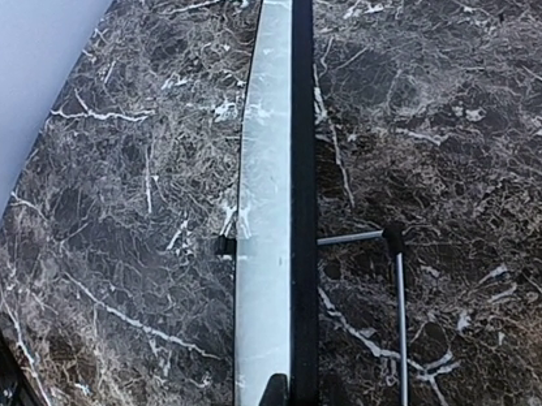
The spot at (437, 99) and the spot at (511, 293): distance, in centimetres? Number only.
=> 17.2
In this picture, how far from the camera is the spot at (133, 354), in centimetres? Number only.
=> 45.4
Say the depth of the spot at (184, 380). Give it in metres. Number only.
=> 0.412
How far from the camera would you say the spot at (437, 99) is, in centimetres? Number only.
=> 35.2
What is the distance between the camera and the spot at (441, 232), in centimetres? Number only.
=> 32.4
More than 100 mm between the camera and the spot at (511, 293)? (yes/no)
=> Yes.
